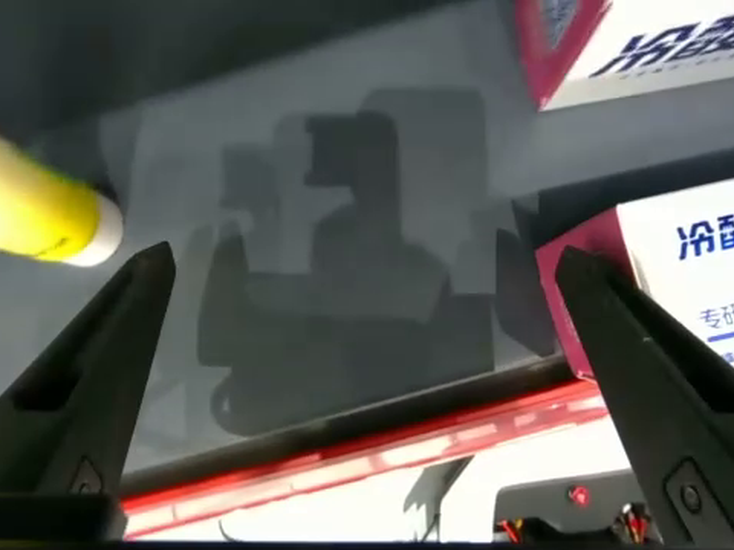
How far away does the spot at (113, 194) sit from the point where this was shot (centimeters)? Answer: 19.0 cm
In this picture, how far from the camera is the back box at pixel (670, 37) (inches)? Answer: 5.5 in
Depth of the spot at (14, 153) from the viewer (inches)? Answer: 5.3 in
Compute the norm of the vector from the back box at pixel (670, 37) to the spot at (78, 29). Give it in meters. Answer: 0.215 m
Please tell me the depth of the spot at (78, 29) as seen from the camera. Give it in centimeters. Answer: 20.5 cm
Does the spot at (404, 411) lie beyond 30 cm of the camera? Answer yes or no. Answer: no
